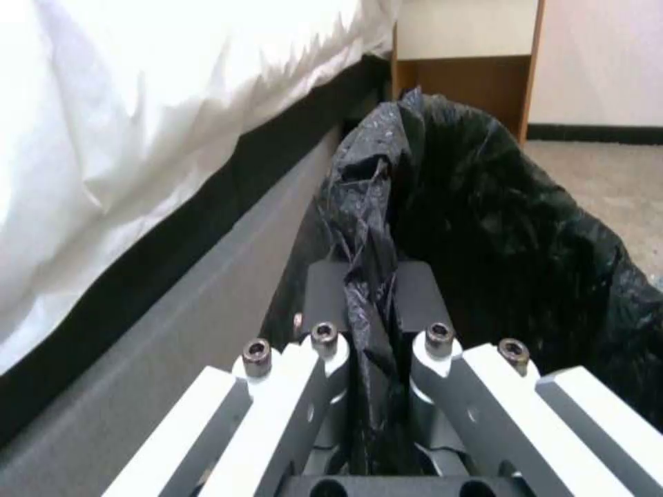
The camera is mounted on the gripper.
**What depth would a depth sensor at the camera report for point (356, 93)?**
That's 39.8 inches.

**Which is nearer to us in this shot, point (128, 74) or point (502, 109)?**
It looks like point (128, 74) is nearer.

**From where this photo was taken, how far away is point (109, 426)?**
Looks like 15.0 inches.

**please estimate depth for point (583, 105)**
Its depth is about 45.7 inches.

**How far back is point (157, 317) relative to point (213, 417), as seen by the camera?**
Approximately 14.0 inches.

